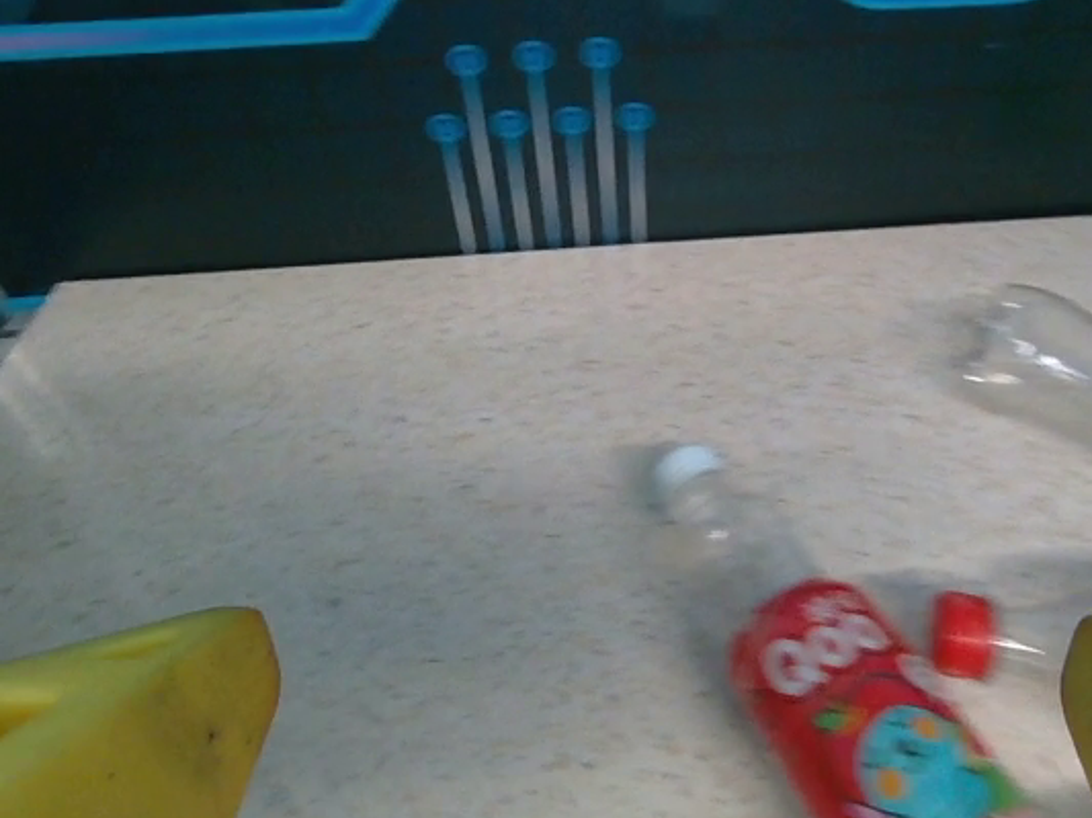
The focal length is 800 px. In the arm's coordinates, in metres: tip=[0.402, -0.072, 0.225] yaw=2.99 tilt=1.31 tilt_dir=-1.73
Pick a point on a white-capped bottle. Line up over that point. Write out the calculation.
White-capped bottle: pixel (861, 724)
Where the gripper would land: below the picture
Error right in the picture ~ 0.061 m
Error up in the picture ~ 0.061 m
Picture right, in the arm's axes = (cos(yaw), sin(yaw)) = (cos(2.99), sin(2.99)) = (-0.989, 0.151)
Picture up, in the arm's axes = (-sin(yaw), cos(yaw)) = (-0.151, -0.989)
Move = error right * picture right + error up * picture up = 0.061 * (-0.989, 0.151) + 0.061 * (-0.151, -0.989) = (-0.070, -0.051) m
New position = tip + move = (0.402, -0.072) + (-0.070, -0.051) = (0.332, -0.123) m
Distance to move = sqrt((-0.070)**2 + (-0.051)**2) = 0.087 m
Already lined up (within 0.02 m)? 0.087 >= 0.02, so no
